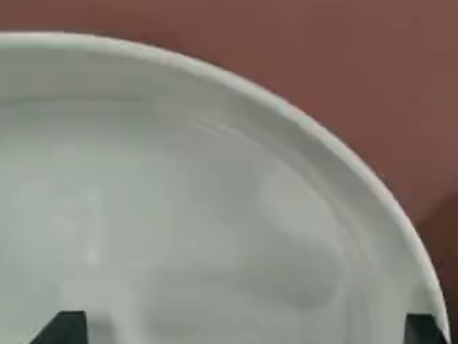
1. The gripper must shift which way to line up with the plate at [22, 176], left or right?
left
